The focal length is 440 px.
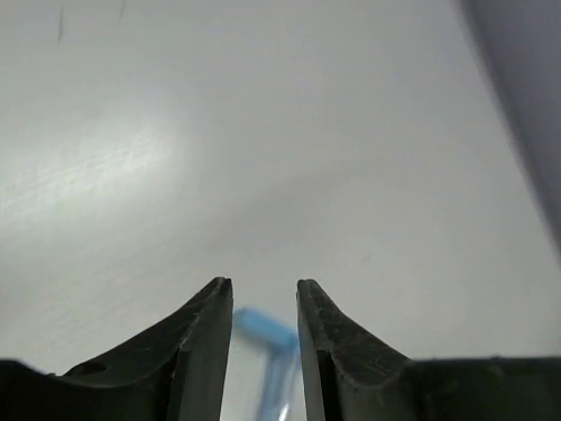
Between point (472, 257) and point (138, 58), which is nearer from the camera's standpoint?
point (138, 58)

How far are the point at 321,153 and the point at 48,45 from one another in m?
0.204

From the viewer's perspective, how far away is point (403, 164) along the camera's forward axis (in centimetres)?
42.2

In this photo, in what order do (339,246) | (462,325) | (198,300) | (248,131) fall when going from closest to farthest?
(198,300)
(248,131)
(339,246)
(462,325)

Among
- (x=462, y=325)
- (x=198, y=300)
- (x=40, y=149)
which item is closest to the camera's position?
(x=198, y=300)

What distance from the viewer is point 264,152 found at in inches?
13.04

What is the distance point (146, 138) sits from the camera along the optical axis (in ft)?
0.922

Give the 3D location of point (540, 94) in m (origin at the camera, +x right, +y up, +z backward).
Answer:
(0.333, 0.148, -0.568)

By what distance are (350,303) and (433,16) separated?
356 mm

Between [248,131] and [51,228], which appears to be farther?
[248,131]

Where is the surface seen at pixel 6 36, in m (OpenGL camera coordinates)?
(-0.152, 0.096, -0.248)

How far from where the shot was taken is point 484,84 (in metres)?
0.544

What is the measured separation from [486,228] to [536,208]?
0.419ft

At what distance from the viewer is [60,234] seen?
0.239 metres

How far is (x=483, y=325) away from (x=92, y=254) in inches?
14.95

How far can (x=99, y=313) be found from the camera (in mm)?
241

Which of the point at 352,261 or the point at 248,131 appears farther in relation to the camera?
the point at 352,261

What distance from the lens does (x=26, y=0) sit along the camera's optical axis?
259mm

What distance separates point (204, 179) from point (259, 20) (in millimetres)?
147

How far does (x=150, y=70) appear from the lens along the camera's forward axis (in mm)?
294

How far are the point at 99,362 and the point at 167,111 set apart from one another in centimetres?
23.9

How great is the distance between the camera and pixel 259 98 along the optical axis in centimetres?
34.1

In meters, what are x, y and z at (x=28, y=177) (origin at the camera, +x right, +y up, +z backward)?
(-0.136, 0.017, -0.237)
